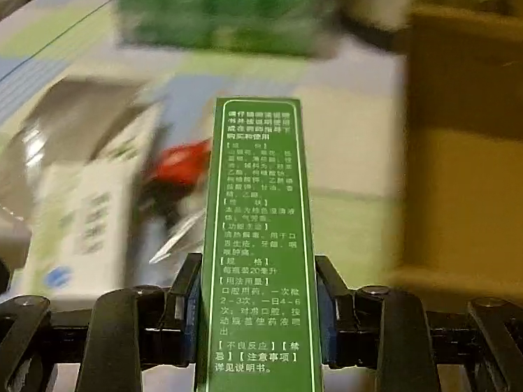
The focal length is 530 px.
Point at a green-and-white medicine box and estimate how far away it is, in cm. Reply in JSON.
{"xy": [261, 259], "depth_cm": 12.3}
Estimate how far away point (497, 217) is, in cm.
40.6
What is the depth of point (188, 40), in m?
0.652
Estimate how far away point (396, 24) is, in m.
0.646
